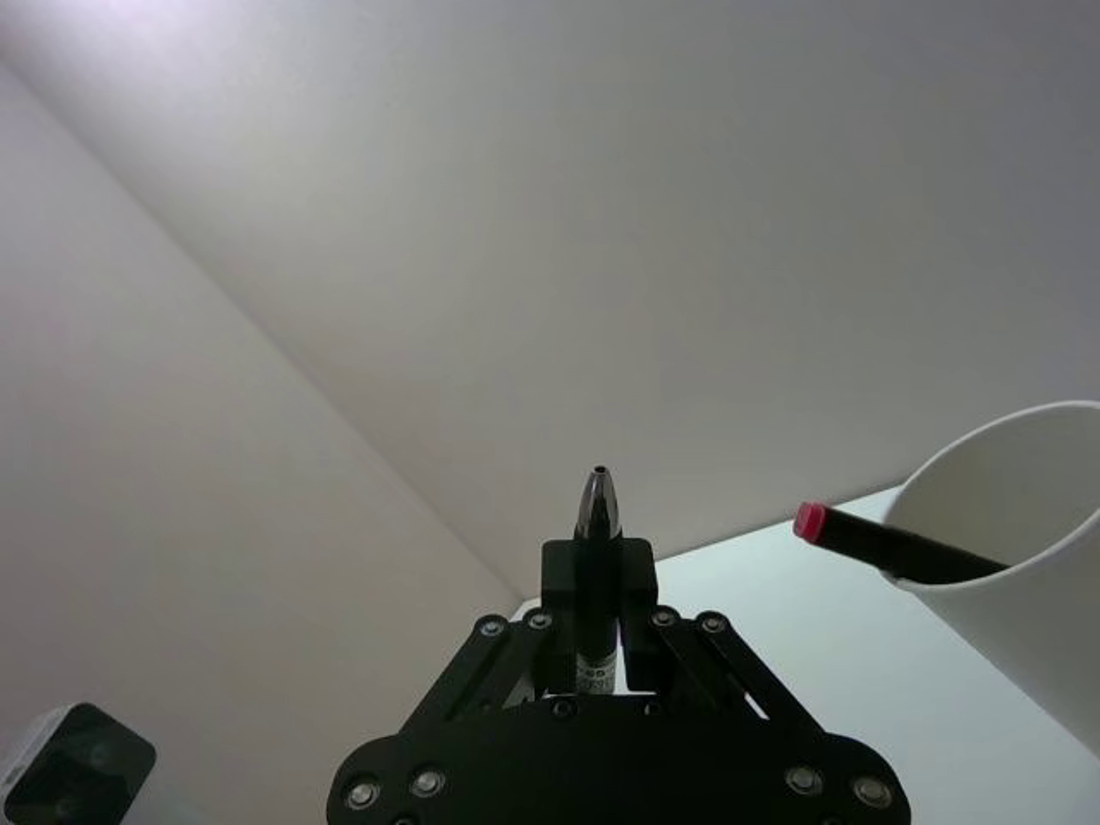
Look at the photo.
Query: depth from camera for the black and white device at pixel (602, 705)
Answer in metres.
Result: 0.101 m from the camera.
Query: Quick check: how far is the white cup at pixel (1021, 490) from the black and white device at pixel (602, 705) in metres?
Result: That's roughly 0.229 m.
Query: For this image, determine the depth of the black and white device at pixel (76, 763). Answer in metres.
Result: Estimated at 0.243 m.
